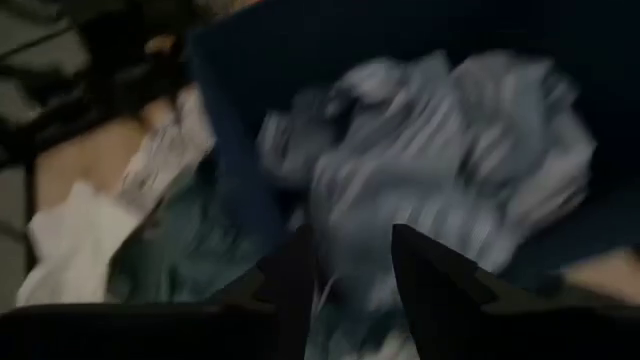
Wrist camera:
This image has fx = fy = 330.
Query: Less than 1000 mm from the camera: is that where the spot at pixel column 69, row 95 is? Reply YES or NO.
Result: YES
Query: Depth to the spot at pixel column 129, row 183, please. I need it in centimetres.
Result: 43.4 cm
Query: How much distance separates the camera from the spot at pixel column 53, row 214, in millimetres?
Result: 493 mm
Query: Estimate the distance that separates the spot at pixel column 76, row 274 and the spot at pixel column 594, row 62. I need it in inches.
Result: 25.6 in
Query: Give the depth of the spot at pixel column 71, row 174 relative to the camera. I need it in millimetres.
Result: 564 mm
